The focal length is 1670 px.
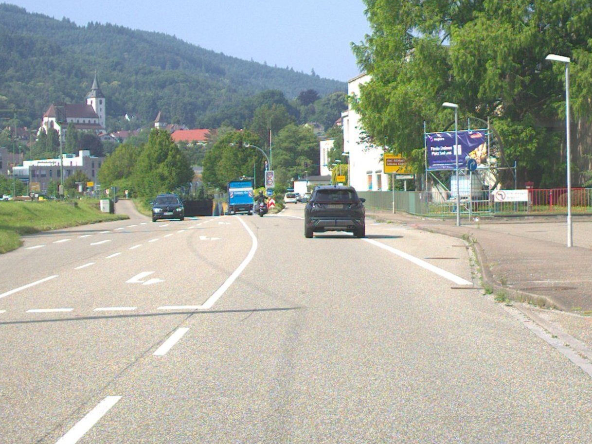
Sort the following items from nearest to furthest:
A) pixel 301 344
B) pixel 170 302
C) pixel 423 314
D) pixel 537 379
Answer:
pixel 537 379 < pixel 301 344 < pixel 423 314 < pixel 170 302

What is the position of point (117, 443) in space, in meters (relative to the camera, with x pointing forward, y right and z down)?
(10.09, -1.07, 1.33)

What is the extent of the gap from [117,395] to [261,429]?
6.82ft

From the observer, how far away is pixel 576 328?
18.2 meters

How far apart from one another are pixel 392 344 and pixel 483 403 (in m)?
4.43

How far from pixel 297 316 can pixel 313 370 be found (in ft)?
18.8

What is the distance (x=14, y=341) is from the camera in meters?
17.2

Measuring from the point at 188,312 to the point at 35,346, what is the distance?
13.9 feet

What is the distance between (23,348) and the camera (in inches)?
642

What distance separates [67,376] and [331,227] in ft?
124

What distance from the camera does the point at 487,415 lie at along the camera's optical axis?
1135cm

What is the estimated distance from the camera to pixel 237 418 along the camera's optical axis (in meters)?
11.2

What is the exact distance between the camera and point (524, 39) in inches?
3122

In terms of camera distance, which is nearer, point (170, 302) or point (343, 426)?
point (343, 426)

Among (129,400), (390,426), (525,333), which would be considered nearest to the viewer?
(390,426)

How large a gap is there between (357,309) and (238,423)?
10.5 metres

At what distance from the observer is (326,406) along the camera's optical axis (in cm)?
1176

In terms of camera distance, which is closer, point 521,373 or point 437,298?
point 521,373

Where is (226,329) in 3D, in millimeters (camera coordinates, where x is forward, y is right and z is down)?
(18261, -761, 1174)

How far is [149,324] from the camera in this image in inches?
753

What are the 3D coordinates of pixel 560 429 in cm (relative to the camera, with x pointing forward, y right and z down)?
(1084, 172, 135)

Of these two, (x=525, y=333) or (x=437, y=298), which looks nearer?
(x=525, y=333)

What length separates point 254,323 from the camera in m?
19.1
